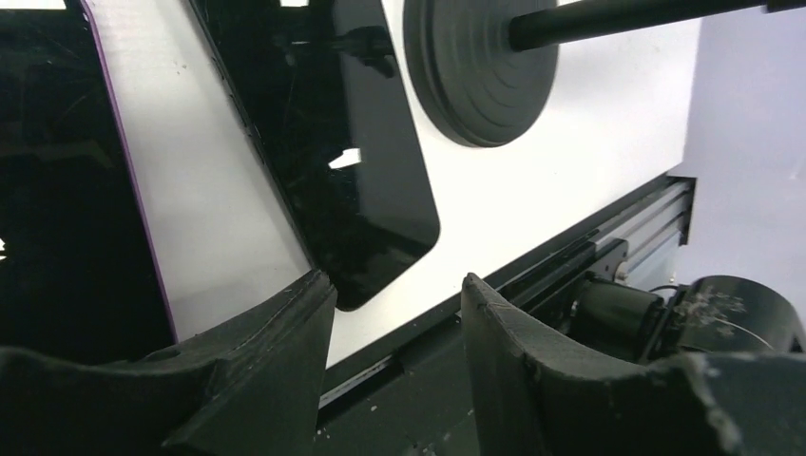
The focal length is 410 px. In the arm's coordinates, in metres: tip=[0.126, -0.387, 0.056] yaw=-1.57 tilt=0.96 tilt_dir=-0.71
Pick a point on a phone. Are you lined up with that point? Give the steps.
Phone: at (303, 52)
Spot straight below the gripper: (333, 255)
Offset right in the picture ≈ -0.012 m
Offset up in the picture ≈ 0.081 m
Picture right, in the arm's axes = (cos(yaw), sin(yaw)) = (cos(-1.57), sin(-1.57)) = (0.001, -1.000)
Picture up, in the arm's axes = (-sin(yaw), cos(yaw)) = (1.000, 0.001)
Move = offset right × picture right + offset up × picture up = -0.012 × (0.001, -1.000) + 0.081 × (1.000, 0.001) = (0.081, 0.012) m
Goal = tip + move = (0.126, -0.387) + (0.081, 0.012) = (0.207, -0.375) m
Length of the move = √(0.081² + 0.012²) = 0.082 m
Lined up (within 0.02 m)? 0.082 ≥ 0.02, so no
